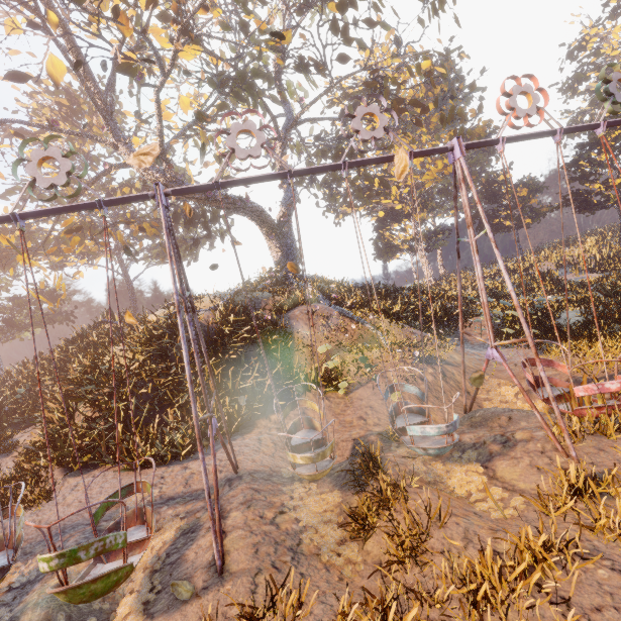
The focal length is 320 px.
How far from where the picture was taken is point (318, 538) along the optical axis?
216 inches

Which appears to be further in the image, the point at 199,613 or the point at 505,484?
the point at 505,484

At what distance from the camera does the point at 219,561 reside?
15.4 feet

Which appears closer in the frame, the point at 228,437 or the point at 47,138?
the point at 47,138

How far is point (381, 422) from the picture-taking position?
9463mm

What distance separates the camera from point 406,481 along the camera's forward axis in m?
5.95

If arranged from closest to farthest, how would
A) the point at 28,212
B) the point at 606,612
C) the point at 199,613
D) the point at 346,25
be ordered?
the point at 606,612
the point at 199,613
the point at 28,212
the point at 346,25

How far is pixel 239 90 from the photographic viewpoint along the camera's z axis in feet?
61.4

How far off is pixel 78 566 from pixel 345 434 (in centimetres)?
625

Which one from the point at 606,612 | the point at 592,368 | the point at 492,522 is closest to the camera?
the point at 606,612

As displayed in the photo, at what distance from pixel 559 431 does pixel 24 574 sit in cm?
1053

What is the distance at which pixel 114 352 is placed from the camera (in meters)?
13.1

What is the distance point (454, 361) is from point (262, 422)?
7.29 meters

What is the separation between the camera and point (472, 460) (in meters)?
6.50

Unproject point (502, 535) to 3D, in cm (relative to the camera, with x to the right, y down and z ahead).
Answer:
(256, 300, 433)

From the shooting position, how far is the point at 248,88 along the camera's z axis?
17.0m

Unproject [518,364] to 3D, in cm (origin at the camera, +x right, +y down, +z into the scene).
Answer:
(807, 209, 1265)

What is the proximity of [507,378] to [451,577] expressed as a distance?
903cm

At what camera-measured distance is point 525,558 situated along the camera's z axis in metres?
3.92

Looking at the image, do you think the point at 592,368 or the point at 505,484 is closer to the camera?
the point at 505,484

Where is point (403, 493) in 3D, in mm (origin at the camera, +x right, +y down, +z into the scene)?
(1527, 3014, 5336)

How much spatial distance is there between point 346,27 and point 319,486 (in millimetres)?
19973

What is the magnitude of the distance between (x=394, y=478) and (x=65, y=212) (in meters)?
7.74
